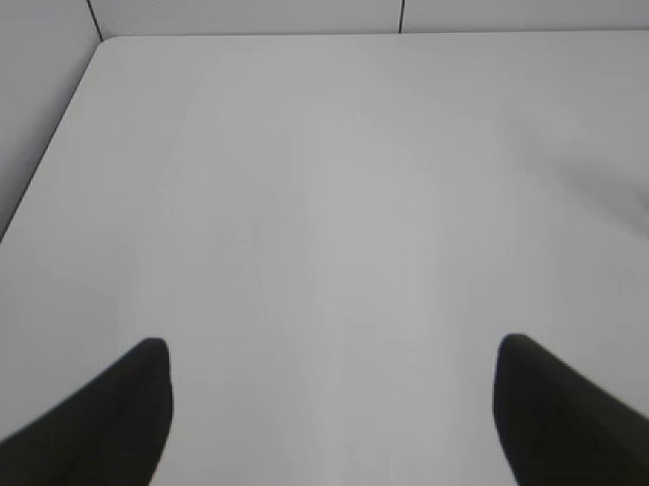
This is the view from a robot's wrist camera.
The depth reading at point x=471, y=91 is 22 inches.
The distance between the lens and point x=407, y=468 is 12 inches.
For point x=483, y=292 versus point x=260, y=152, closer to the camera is point x=483, y=292.
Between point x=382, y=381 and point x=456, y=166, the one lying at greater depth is point x=456, y=166.
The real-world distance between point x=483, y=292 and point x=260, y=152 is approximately 10 inches.
